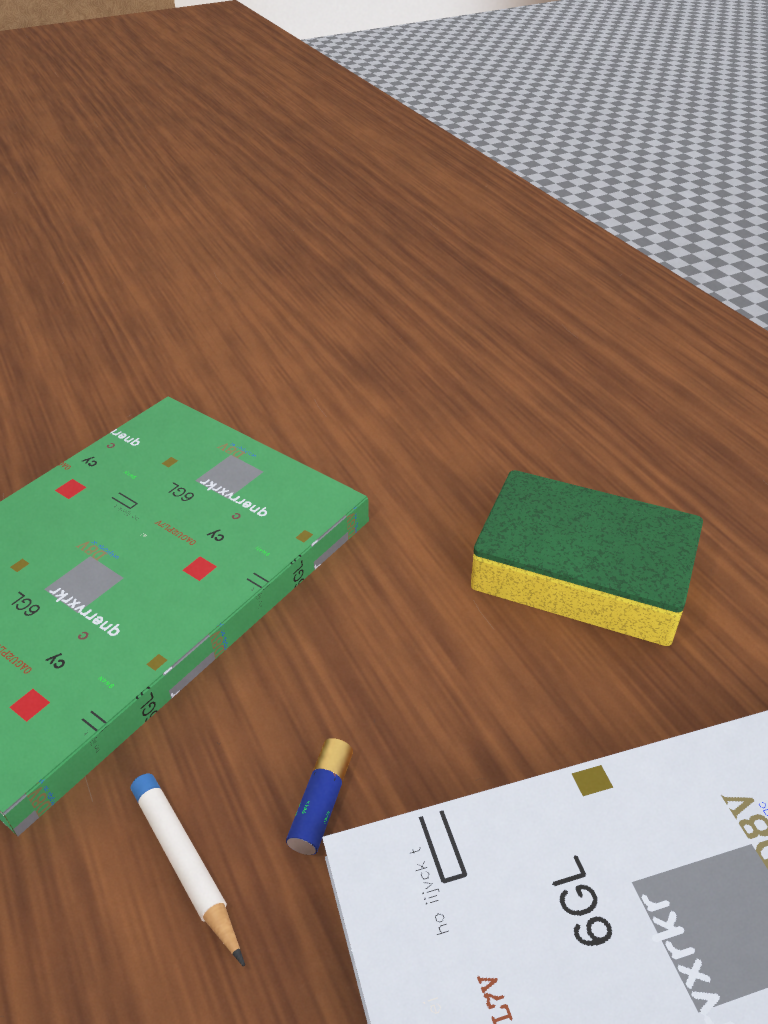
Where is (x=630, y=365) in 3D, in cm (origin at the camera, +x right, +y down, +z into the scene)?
(18.2, -10.8, 64.8)

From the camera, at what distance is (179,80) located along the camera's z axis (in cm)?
114.7

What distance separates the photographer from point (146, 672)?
1.386ft

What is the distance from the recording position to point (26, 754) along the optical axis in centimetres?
39.0

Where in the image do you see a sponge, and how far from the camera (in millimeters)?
(588, 556), 458 millimeters

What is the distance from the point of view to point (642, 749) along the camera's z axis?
1.282ft

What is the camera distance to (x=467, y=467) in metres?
0.56

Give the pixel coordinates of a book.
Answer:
(141, 583)

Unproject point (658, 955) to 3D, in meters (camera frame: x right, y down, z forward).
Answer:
(0.102, 0.165, 0.327)

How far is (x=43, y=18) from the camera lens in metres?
2.15

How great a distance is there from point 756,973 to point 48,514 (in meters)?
0.41

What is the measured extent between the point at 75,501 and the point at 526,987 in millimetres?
352

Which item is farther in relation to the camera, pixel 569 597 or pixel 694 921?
pixel 569 597

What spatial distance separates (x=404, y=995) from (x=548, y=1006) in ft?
0.17

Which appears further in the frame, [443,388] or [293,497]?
[443,388]

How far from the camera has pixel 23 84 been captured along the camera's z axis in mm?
1141

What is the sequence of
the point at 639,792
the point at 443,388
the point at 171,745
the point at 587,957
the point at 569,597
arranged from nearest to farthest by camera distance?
the point at 587,957 < the point at 639,792 < the point at 171,745 < the point at 569,597 < the point at 443,388

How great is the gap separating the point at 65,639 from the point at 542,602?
0.25 meters

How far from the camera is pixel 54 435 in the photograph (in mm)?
593
